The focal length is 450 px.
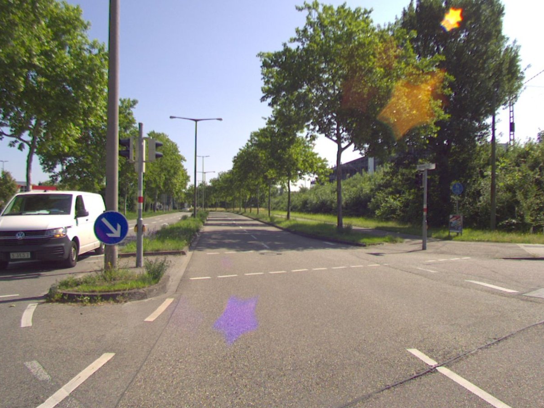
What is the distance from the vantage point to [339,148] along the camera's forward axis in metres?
25.9

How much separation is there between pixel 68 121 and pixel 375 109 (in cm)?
1652

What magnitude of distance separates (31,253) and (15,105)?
17561 mm

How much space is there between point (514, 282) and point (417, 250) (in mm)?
8603

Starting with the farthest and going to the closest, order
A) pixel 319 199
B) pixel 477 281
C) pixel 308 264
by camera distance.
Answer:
pixel 319 199, pixel 308 264, pixel 477 281

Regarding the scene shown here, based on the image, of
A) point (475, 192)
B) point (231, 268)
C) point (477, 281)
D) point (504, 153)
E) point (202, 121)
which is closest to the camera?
point (477, 281)

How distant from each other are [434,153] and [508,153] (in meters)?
9.49

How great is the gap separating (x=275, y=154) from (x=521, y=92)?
21405 mm

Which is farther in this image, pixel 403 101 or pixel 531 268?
pixel 403 101

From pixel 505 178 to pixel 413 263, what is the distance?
21131 millimetres

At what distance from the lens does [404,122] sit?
943 inches

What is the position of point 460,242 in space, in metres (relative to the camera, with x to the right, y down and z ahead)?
(9.34, 1.85, 22.47)

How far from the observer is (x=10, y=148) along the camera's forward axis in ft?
92.6

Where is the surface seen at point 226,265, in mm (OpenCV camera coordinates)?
(-1212, 1609, 12131)

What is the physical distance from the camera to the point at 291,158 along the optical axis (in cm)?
4072

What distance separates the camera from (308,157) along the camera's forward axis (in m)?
43.2

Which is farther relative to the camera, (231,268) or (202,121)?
(202,121)

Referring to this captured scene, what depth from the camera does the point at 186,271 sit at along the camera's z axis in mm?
10869

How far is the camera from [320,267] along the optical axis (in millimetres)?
12351

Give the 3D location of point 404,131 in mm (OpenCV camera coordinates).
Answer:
(6956, -3727, 23816)

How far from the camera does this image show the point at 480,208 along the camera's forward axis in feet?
99.9

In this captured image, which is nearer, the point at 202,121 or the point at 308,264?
the point at 308,264

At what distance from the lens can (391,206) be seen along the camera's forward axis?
4440 centimetres
